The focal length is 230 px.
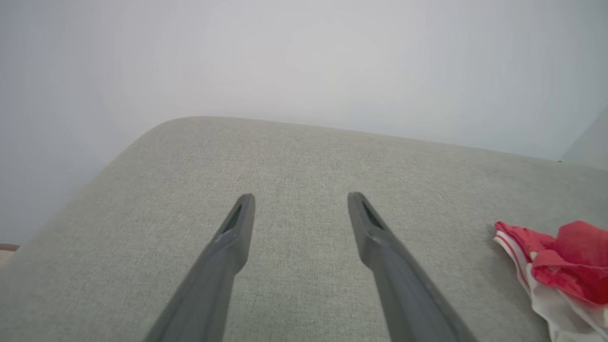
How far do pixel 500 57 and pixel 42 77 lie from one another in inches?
42.25

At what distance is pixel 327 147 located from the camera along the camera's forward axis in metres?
0.375

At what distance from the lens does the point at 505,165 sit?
368 mm

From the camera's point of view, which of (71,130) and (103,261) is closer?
(103,261)

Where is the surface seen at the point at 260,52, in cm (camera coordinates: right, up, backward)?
(-8.7, 23.8, -50.2)

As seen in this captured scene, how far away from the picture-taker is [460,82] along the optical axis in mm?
519

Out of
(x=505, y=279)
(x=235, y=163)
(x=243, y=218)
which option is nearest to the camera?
(x=243, y=218)

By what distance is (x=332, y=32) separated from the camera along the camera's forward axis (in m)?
0.475

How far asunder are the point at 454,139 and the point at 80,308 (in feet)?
2.427

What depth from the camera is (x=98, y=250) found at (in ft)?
0.707

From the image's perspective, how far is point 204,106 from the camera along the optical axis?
0.574 metres

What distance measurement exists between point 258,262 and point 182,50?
498mm

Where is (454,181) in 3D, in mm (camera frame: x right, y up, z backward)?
(215, -27, -317)

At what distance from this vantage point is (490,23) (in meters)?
0.449

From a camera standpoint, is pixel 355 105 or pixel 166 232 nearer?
pixel 166 232

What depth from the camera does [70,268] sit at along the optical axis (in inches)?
7.88

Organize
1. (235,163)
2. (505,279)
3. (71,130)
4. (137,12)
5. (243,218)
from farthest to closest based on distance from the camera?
(71,130) → (137,12) → (235,163) → (505,279) → (243,218)

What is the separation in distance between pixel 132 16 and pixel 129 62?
0.333 ft

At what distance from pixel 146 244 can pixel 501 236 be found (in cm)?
35.4

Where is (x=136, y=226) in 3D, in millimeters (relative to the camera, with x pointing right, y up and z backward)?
(-170, -67, -237)

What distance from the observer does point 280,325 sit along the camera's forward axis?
0.174 m

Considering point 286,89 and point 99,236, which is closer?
point 99,236

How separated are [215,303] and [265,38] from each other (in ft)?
1.716
